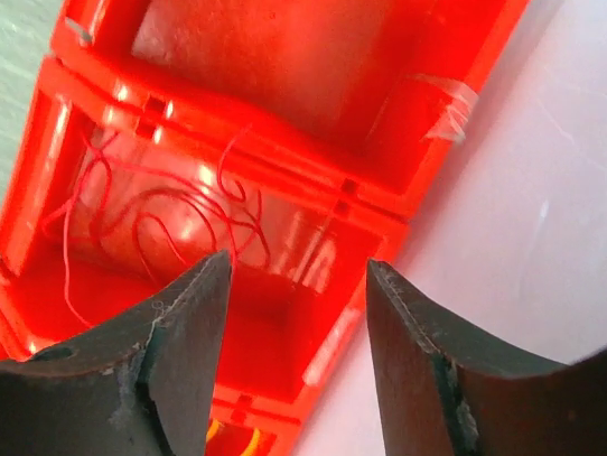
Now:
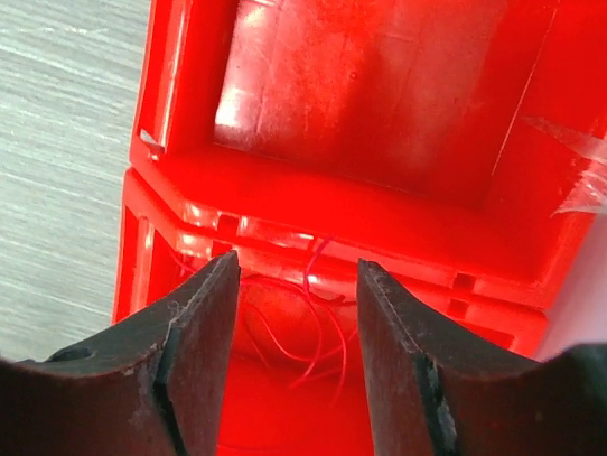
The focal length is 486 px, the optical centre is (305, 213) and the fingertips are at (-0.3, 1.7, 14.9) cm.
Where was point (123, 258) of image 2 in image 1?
[26, 146]
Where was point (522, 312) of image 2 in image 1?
[391, 218]
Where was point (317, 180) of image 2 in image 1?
[229, 102]
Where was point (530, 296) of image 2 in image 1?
[397, 205]
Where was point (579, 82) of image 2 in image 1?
[450, 44]
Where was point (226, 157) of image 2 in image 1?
[146, 66]
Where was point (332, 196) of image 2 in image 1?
[243, 113]
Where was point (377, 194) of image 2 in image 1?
[279, 123]
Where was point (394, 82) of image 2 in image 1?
[306, 29]
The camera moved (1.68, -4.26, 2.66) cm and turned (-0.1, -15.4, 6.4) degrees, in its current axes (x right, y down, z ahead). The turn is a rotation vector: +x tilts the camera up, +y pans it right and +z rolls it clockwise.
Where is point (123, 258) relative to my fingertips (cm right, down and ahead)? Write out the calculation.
In image 1: (26, 146)
Lens distortion: small
Corrected for the turn = (26, 146) rotated by (0.1, 15.4, -6.4) degrees = (175, 174)
Parallax in y = 174 - 258 = -84 px
Pixels from centre = 174 - 213 = -39 px
Depth = (focal length × move down - pixels from centre × move ahead) / parallax = (486 × (-4.26) - (-39) × 2.66) / (-84) = (-2070.36 - (-103.74)) / (-84) = -1966.62 / (-84) = 23.4 cm
Right of the camera = (x - centre x) × depth / focal length = (123 - 305) × 23.4 / 486 = -8.8 cm
Down from the camera = (y - centre y) × depth / focal length = (258 - 213) × 23.4 / 486 = 2.2 cm
Offset = (right, down, depth) - fingertips = (-8.8, 2.2, 23.4) - (-0.3, 1.7, 14.9) = (-8.5, 0.5, 8.5) cm
Would the fingertips close on that exact spot? no
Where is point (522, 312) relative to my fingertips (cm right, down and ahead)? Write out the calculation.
In image 1: (391, 218)
Lens distortion: small
Corrected for the turn = (391, 218) rotated by (0.1, 15.4, -6.4) degrees = (536, 199)
Parallax in y = 199 - 312 = -113 px
Pixels from centre = 199 - 213 = -14 px
Depth = (focal length × move down - pixels from centre × move ahead) / parallax = (486 × (-4.26) - (-14) × 2.66) / (-113) = (-2070.36 - (-37.24)) / (-113) = -2033.12 / (-113) = 18.0 cm
Right of the camera = (x - centre x) × depth / focal length = (522 - 305) × 18.0 / 486 = 8.0 cm
Down from the camera = (y - centre y) × depth / focal length = (312 - 213) × 18.0 / 486 = 3.7 cm
Offset = (right, down, depth) - fingertips = (8.0, 3.7, 18.0) - (-0.3, 1.7, 14.9) = (8.3, 2.0, 3.1) cm
Would the fingertips close on that exact spot? no
